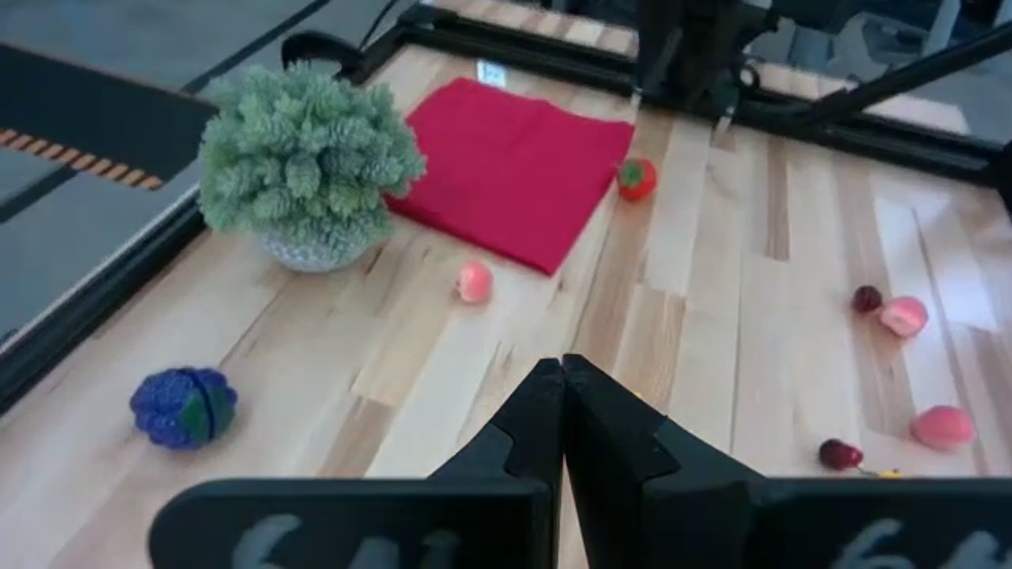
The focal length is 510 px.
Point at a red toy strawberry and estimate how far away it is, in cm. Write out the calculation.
Pixel: (638, 173)
Edges: (637, 158), (637, 199)
Span in the image = 199 - 158 = 41 px
True span ≈ 4.0 cm
Distance from the camera = focal length · true span / span in the image = 510 · 4.0 / 41 = 49.8 cm
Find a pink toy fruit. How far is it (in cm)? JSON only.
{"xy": [943, 429], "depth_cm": 35.1}
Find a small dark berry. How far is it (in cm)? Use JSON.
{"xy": [865, 302], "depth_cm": 43.0}
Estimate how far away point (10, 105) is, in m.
1.93
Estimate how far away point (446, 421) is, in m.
0.34
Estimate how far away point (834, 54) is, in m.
1.92
